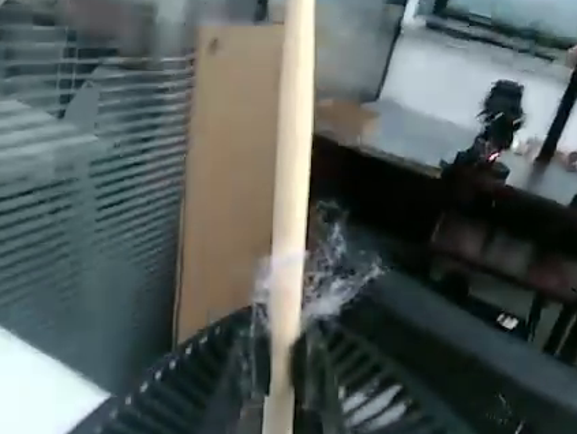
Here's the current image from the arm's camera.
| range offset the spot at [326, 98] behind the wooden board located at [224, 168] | 423 millimetres |
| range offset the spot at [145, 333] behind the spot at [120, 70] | 274 millimetres |
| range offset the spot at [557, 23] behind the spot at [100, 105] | 852 millimetres |
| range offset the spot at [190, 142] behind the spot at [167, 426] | 1019 millimetres |
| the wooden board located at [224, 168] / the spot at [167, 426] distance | 1134 millimetres |
